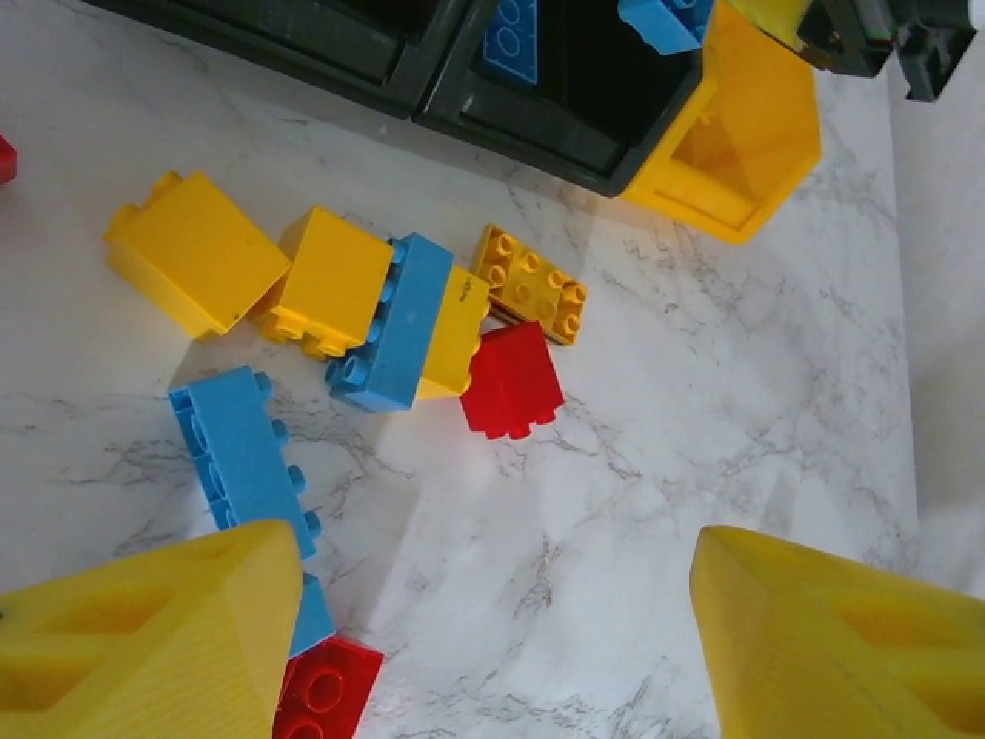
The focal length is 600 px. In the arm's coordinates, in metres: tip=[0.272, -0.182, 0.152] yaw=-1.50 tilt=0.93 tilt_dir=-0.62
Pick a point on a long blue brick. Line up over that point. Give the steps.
Long blue brick: pixel (231, 434)
Going straight down, the gripper lands at: (258, 505)
Offset right in the picture: about -0.010 m
Offset up in the picture: about 0.021 m
Picture right, in the arm's axes = (cos(yaw), sin(yaw)) = (cos(-1.50), sin(-1.50)) = (0.071, -0.997)
Picture up, in the arm's axes = (-sin(yaw), cos(yaw)) = (0.997, 0.071)
Move = offset right * picture right + offset up * picture up = -0.010 * (0.071, -0.997) + 0.021 * (0.997, 0.071) = (0.020, 0.011) m
Target = tip + move = (0.272, -0.182) + (0.020, 0.011) = (0.292, -0.171) m
Distance to move = sqrt(0.020^2 + 0.011^2) = 0.023 m
Already lined up (within 0.02 m)? 0.023 >= 0.02, so no
